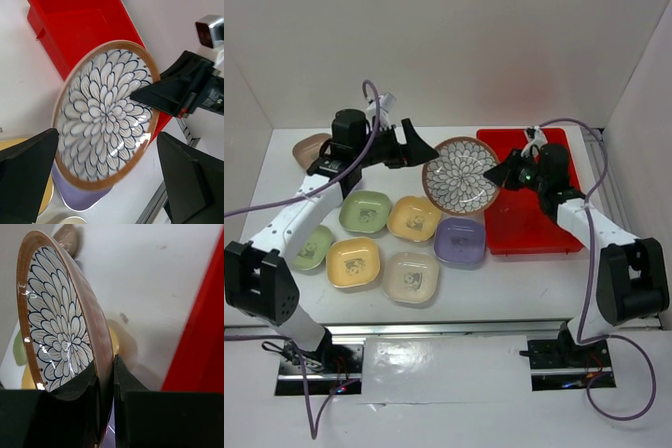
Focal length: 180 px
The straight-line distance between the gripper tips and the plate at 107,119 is 13.0 cm.
